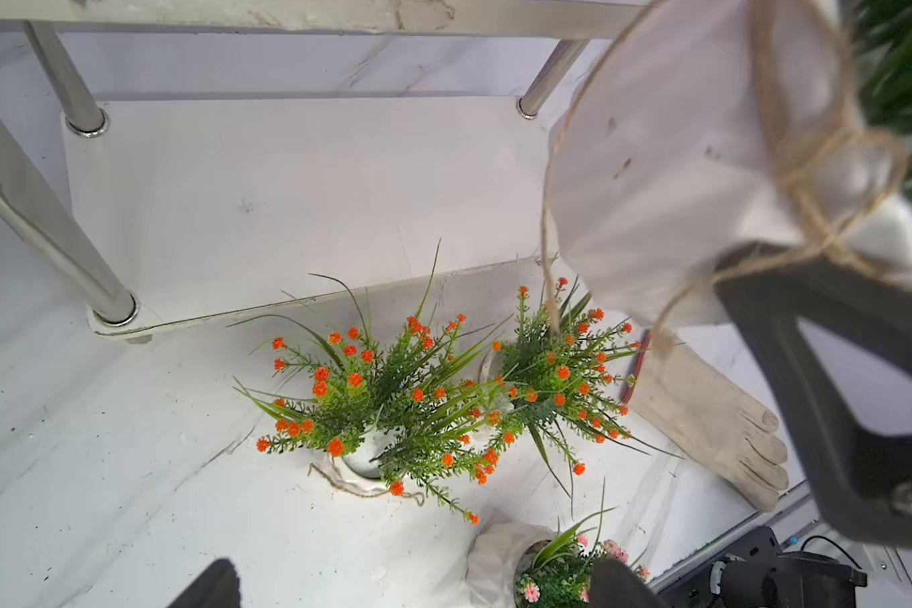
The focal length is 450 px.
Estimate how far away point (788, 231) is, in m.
0.09
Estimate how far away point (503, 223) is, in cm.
49.5
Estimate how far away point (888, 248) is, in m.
0.08
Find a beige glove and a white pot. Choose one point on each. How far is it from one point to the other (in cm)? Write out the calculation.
Beige glove: at (690, 400), depth: about 58.4 cm
White pot: at (503, 543), depth: about 40.5 cm
Difference in the image plane: about 29.0 cm
Depth difference = 58.4 - 40.5 = 17.9 cm
Distance = sqrt(difference in the image plane^2 + depth difference^2) = sqrt(29.0^2 + 17.9^2) = 34.1 cm
